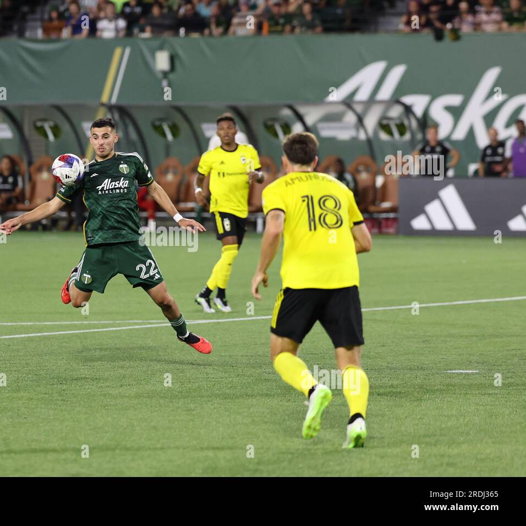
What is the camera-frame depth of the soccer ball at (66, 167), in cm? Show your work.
Opposite edges: (51, 169), (85, 169)
Physical size across the line of sight: about 29.0 cm
Size in the image = 85 - 51 = 34 px
Focal length: about 1240 px
Distance = focal length * physical size / size in the image = 1240 * 29.0 / 34 = 1057.6 cm
